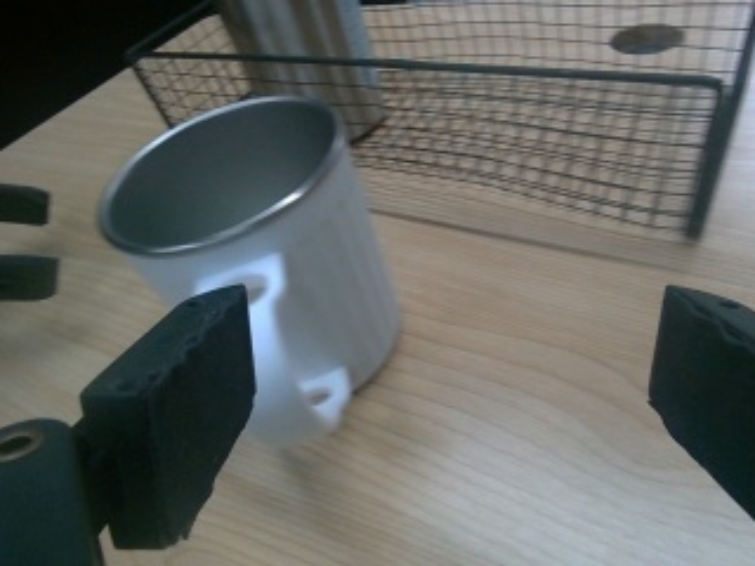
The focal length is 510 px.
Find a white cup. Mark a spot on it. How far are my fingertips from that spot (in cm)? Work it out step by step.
Where the fingertips would meet: pixel (447, 312), depth ≈ 11.2 cm
White cup: pixel (263, 258), depth ≈ 14.9 cm
Ahead = object depth − fingertip depth = 14.9 − 11.2 = 3.7 cm
Right of the fingertips ≈ -5.1 cm
Down from the fingertips ≈ -1.4 cm
Straight-line distance = √(ahead² + right² + down²) = √(3.7² + (-5.1)² + (-1.4)²) = 6.5 cm
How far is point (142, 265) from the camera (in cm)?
15.1
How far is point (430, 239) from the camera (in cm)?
27.6
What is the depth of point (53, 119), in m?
0.54
